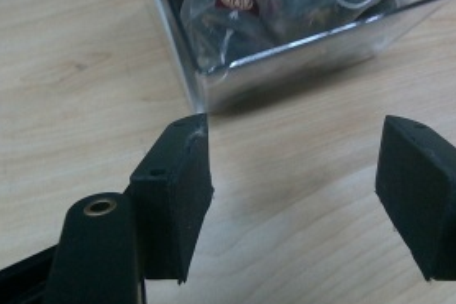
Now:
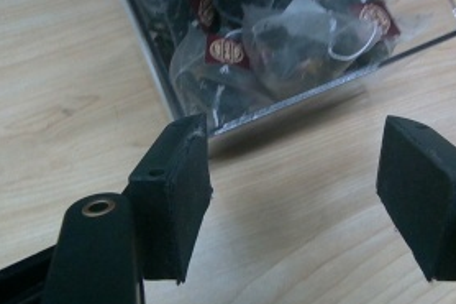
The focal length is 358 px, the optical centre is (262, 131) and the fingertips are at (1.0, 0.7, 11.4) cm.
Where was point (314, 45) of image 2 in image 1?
out of view
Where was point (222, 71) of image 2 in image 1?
[231, 16]
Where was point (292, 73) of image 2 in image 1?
[300, 20]
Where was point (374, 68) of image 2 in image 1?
[380, 16]
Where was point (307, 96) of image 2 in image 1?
[313, 39]
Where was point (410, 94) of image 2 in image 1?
[419, 61]
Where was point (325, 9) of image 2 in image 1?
out of view
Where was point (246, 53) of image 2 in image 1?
[256, 0]
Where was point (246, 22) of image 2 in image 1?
out of view
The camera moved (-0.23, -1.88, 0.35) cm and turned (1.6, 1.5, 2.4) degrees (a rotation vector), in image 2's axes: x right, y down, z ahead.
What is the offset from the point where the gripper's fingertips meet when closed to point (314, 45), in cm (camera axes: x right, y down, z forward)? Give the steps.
In image 1: out of view, so can't triangulate
Estimated depth ≈ 15.5 cm
Right of the camera = (x − centre x) × depth / focal length = (314 − 262) × 15.5 / 358 = 2.3 cm
Down from the camera = (y − centre y) × depth / focal length = (45 − 131) × 15.5 / 358 = -3.7 cm
Offset = (right, down, depth) − fingertips = (2.3, -3.7, 15.5) − (1.0, 0.7, 11.4) = (1.3, -4.4, 4.1) cm
Would the fingertips close on that exact spot? no
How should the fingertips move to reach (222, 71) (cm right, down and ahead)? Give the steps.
In image 1: (231, 16)
Lens distortion: small
With the camera's turn undone = (231, 16) rotated by (-1.6, -1.5, -2.4) degrees = (217, 28)
Shift in y = 28 − 71 = -43 px
Pixels from centre = 28 − 131 = -103 px
Depth = (focal length × move down − pixels from centre × move ahead) / shift = (358 × (-1.88) − (-103) × 0.35) / (-43) = (-673.04 − (-36.05)) / (-43) = -636.99 / (-43) = 14.8 cm
Right of the camera = (x − centre x) × depth / focal length = (222 − 262) × 14.8 / 358 = -1.7 cm
Down from the camera = (y − centre y) × depth / focal length = (71 − 131) × 14.8 / 358 = -2.5 cm
Offset = (right, down, depth) − fingertips = (-1.7, -2.5, 14.8) − (1.0, 0.7, 11.4) = (-2.7, -3.2, 3.4) cm
Would the fingertips close on that exact spot? no
